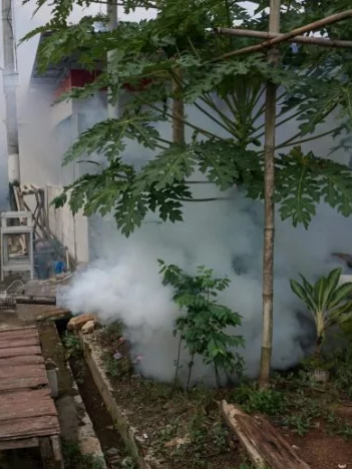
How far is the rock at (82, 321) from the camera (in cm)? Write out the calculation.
Edge pixels: (67, 327), (94, 317)
True span ≈ 35.1 cm
Apparent span = √((94 − 67)² + (327 − 317)²) = 29 px
Focal length ≈ 510 px
Distance from the camera = focal length × true span ÷ apparent span = 510 × 35.1 ÷ 29 = 617.3 cm
